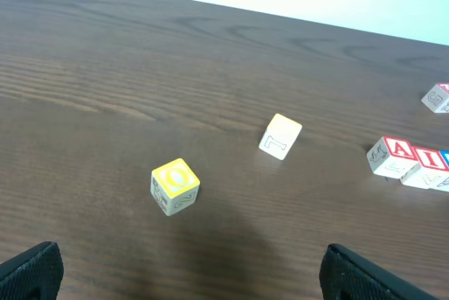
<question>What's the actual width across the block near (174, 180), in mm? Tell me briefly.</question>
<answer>Somewhere near 39mm.</answer>
